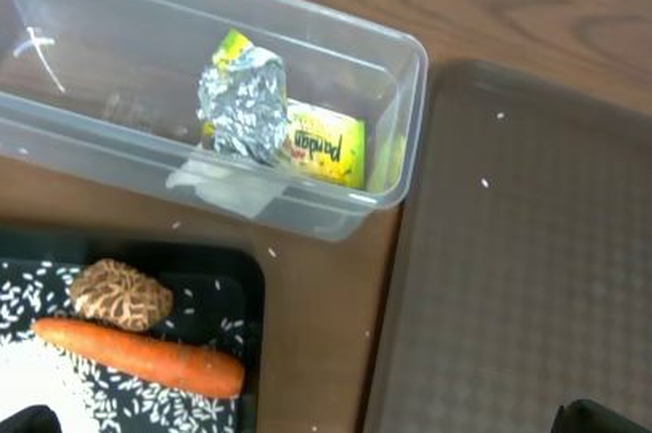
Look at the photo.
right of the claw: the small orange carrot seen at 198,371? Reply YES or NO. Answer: NO
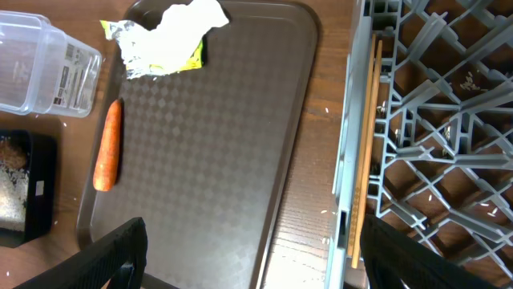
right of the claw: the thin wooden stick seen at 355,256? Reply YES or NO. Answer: YES
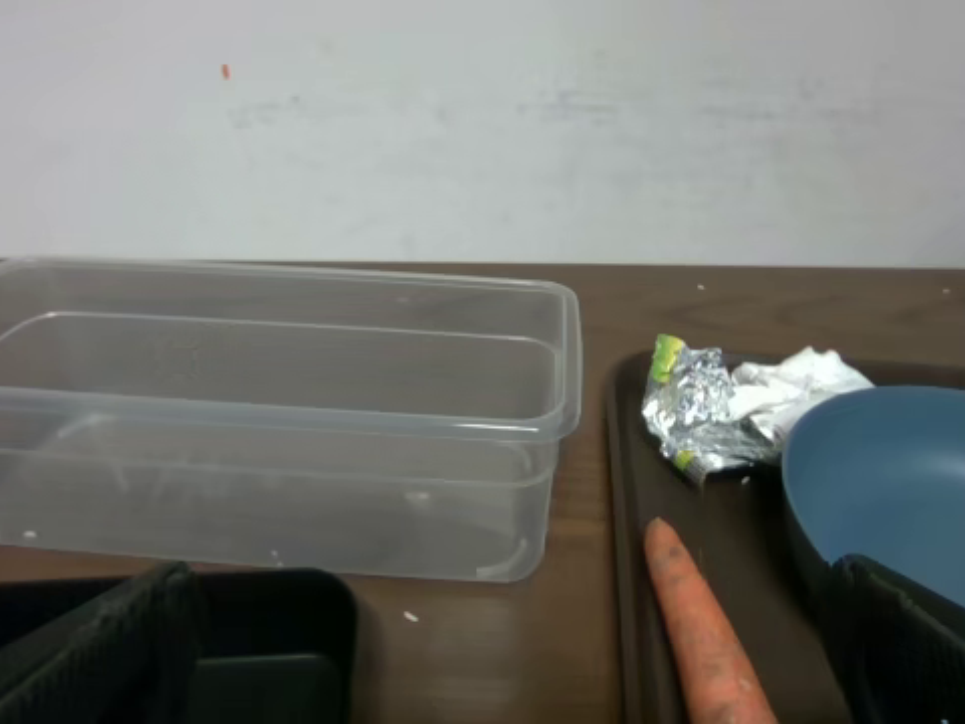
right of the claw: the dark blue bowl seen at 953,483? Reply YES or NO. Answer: YES
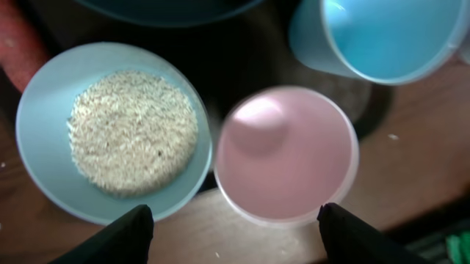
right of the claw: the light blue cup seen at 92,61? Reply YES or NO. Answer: NO
